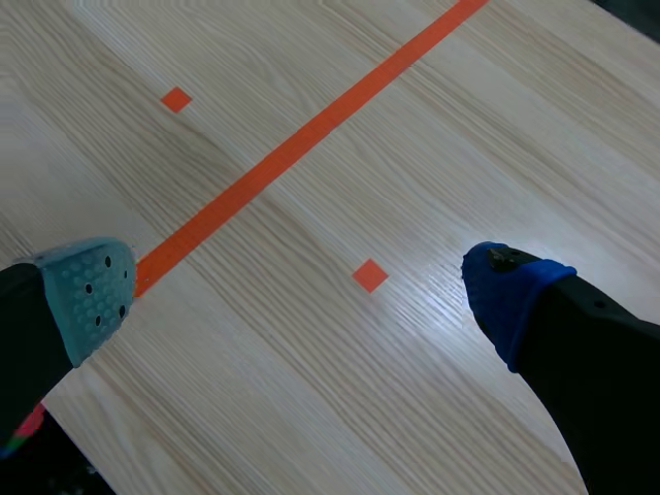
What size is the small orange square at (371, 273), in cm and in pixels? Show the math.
True span: about 2.0 cm
Edge pixels: (360, 285), (378, 267)
Span in pixels = sqrt((378 - 360)^2 + (285 - 267)^2) = 25 px
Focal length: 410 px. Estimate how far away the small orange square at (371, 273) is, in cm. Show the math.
Depth = focal length * true span / span in pixels = 410 * 2.0 / 25 = 32.8 cm
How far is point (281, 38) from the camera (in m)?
0.369
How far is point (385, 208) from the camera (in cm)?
31.9
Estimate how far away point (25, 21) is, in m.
0.350
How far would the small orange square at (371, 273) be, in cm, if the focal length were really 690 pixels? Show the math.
Depth = focal length * true span / span in pixels = 690 * 2.0 / 25 = 55.2 cm
